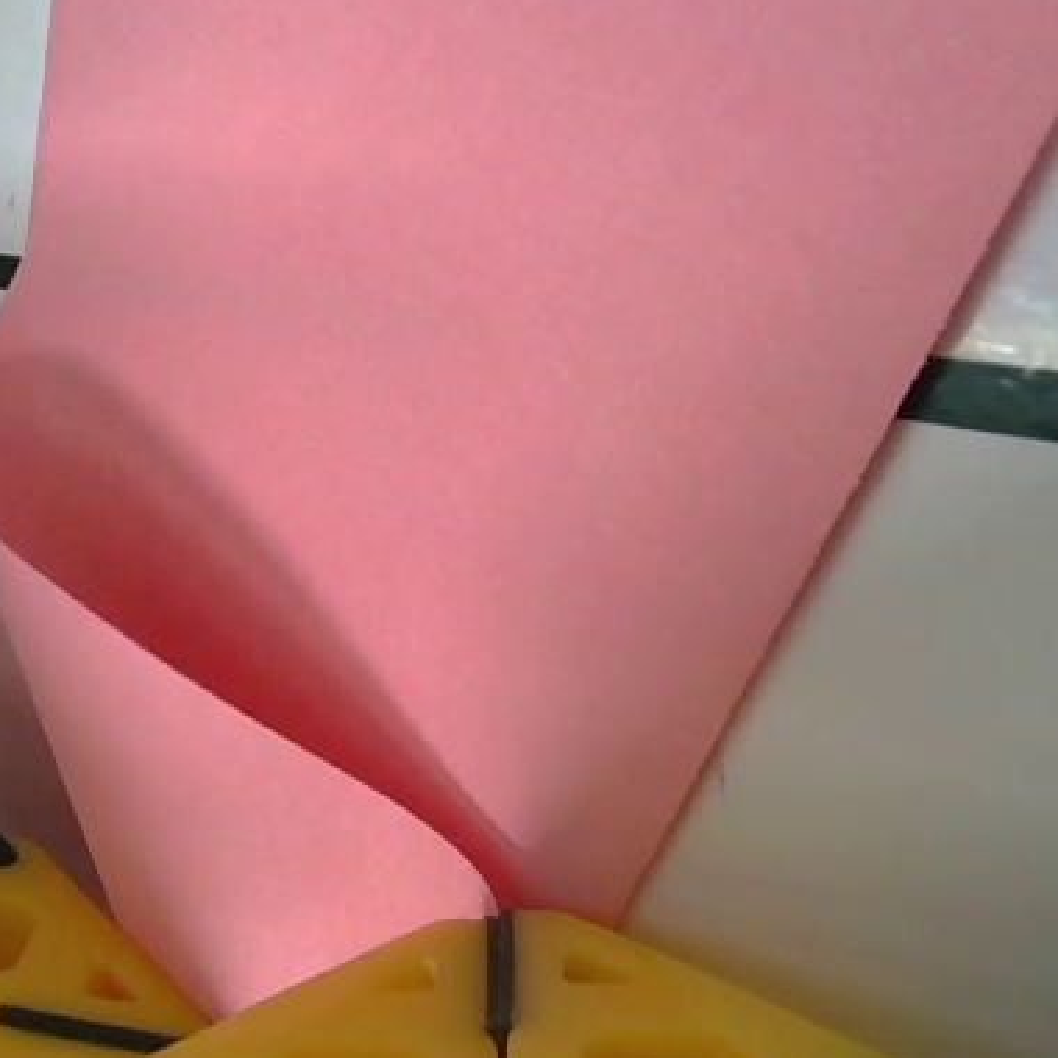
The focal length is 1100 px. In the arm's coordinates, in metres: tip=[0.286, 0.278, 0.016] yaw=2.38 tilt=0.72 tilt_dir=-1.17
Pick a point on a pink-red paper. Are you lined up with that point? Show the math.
Pink-red paper: at (508, 249)
Where the gripper would land if it went straight down: (544, 950)
Gap right in the picture ≈ -0.001 m
Gap up in the picture ≈ 0.060 m
Picture right, in the arm's axes = (cos(yaw), sin(yaw)) = (cos(2.38), sin(2.38)) = (-0.724, 0.690)
Picture up, in the arm's axes = (-sin(yaw), cos(yaw)) = (-0.690, -0.724)
Move = gap right × picture right + gap up × picture up = -0.001 × (-0.724, 0.690) + 0.060 × (-0.690, -0.724) = (-0.041, -0.044) m
New position = tip + move = (0.286, 0.278) + (-0.041, -0.044) = (0.245, 0.234) m
Distance to move = √((-0.041)² + (-0.044)²) = 0.060 m
Lined up (within 0.02 m)? 0.060 ≥ 0.02, so no
